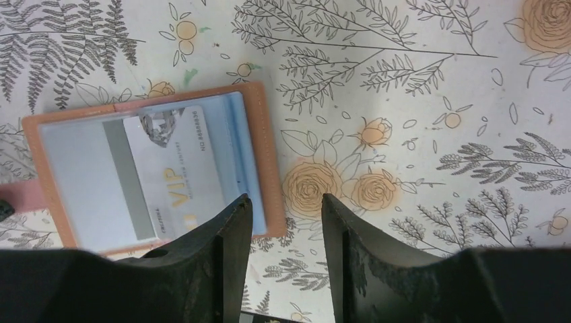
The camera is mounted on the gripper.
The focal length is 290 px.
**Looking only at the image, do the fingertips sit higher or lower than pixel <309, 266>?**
higher

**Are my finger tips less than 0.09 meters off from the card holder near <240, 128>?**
yes

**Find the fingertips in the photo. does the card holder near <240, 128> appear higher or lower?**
higher

